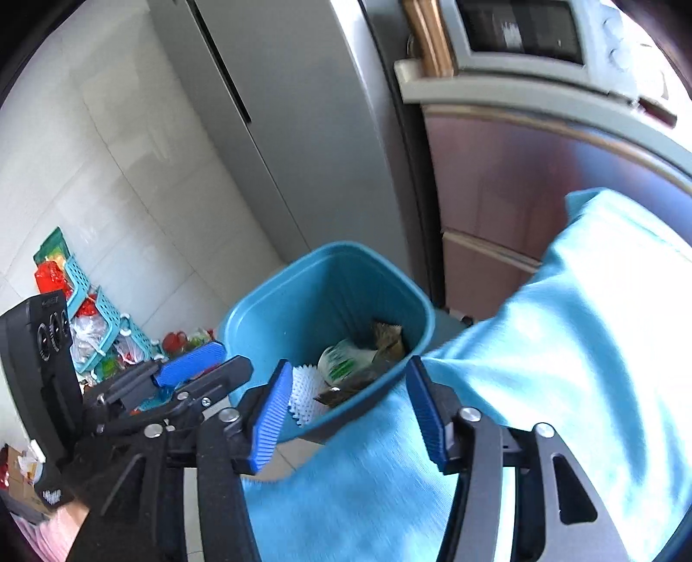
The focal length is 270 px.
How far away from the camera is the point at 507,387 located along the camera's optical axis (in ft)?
0.34

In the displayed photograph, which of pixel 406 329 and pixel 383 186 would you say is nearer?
pixel 406 329

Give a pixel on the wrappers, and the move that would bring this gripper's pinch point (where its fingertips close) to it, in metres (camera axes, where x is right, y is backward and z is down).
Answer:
[389,337], offset (0.052, -0.200, 0.011)

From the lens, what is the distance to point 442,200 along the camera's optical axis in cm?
56.3

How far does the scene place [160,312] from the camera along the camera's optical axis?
1.11 m

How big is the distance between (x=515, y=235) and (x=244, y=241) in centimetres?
124.1

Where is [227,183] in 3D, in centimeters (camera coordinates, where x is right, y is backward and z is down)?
(-58.2, -110.3, -56.0)

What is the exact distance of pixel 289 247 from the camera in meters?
1.22

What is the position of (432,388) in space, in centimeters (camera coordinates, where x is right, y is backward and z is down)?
(3.2, -9.3, 3.4)

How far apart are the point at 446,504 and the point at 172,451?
0.11 metres

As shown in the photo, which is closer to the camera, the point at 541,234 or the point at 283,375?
the point at 283,375

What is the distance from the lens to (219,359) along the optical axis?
184 millimetres

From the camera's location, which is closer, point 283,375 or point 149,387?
point 283,375

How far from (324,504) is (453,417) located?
0.260ft

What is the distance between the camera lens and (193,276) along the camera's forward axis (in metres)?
1.18

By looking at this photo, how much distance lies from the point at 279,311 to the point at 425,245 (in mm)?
481

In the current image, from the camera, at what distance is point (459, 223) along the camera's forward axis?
577 mm

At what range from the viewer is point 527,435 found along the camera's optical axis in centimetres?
6.4

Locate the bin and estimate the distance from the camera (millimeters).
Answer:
[259,302], 311 millimeters
